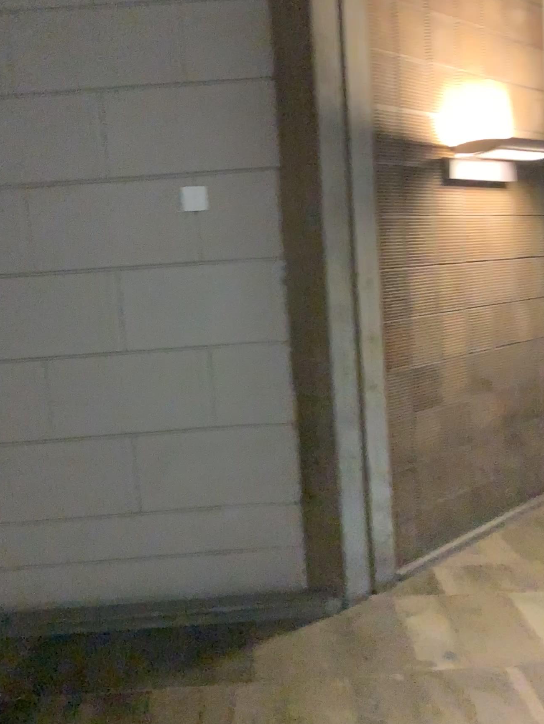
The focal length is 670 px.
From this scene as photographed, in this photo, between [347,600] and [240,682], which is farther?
[347,600]

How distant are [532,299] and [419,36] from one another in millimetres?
1815

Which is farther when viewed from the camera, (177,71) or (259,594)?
(259,594)

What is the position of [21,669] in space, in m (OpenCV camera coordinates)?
(-1.04, 1.28, 2.80)

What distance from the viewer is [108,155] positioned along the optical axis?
3.05 metres

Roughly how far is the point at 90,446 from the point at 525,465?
2.75 m

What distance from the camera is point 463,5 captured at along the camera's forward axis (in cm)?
359

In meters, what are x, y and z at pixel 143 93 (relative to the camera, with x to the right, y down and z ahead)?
(-0.59, -1.23, 3.01)

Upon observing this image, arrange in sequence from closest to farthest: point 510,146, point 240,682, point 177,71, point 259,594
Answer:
1. point 240,682
2. point 177,71
3. point 259,594
4. point 510,146

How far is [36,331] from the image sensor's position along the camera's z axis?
315cm

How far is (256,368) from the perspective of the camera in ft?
10.5

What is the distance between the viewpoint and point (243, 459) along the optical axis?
325cm

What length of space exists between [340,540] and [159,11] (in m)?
2.56

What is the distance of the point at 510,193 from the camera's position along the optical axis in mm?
4011

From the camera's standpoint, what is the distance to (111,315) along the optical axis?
10.3 ft

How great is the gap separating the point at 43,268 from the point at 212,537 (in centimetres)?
153

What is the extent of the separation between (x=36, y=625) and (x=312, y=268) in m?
2.06

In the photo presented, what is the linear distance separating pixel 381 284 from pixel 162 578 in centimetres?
181

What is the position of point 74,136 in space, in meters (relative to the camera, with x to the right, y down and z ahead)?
(-0.91, -1.04, 3.03)

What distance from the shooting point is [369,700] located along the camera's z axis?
8.06 feet

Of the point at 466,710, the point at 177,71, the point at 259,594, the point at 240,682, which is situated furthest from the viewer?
the point at 259,594

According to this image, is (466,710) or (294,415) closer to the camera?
(466,710)

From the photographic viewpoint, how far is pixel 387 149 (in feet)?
10.6
